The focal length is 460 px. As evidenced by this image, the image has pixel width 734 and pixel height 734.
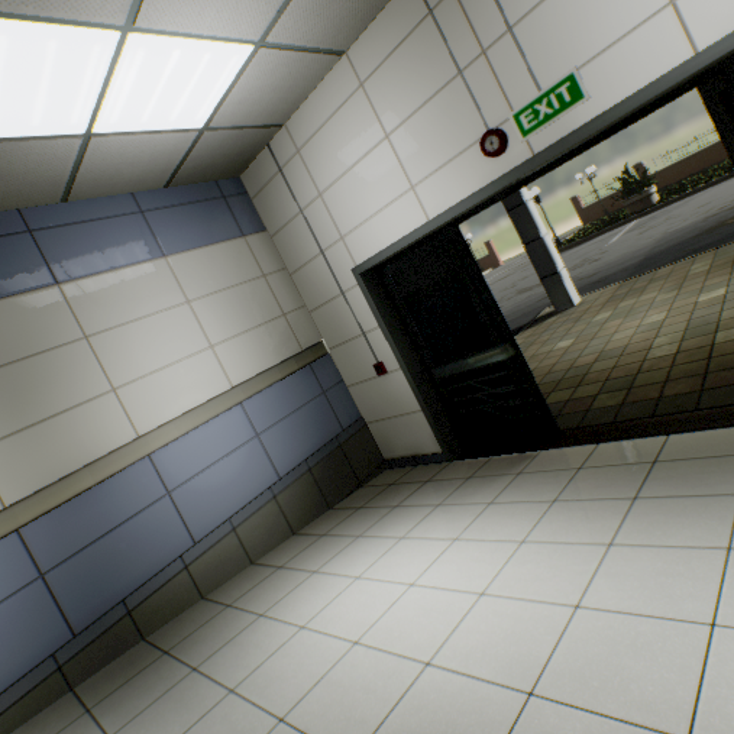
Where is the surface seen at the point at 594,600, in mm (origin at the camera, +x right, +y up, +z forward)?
(998, -1022, 2190)

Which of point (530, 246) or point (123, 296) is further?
point (530, 246)

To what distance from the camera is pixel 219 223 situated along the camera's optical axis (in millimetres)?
4931

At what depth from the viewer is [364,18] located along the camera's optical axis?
348 cm

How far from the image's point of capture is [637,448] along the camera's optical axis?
140 inches

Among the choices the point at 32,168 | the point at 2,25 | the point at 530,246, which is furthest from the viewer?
the point at 530,246

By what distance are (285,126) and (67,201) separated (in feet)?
7.21

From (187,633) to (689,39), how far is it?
4970 mm

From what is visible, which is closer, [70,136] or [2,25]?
[2,25]

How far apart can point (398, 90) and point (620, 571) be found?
3.66 m

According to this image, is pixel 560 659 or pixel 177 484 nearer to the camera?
pixel 560 659

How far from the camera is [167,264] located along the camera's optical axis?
4416 millimetres

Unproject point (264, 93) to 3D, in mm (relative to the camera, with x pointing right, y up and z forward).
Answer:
(-893, 2366, 3798)

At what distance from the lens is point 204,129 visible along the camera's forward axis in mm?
3903

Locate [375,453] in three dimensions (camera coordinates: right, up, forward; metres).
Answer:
(0.08, -1.02, 5.63)

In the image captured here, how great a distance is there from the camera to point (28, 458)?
3.34 metres

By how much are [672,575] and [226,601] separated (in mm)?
3017

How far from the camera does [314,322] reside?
5.49 meters

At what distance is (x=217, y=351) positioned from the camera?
15.0 feet

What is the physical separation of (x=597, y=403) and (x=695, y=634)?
3.06 m

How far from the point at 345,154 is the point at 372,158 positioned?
0.33 m

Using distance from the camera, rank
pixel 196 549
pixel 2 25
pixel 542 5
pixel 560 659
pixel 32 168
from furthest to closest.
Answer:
pixel 196 549 → pixel 32 168 → pixel 542 5 → pixel 2 25 → pixel 560 659

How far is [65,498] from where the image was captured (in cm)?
340
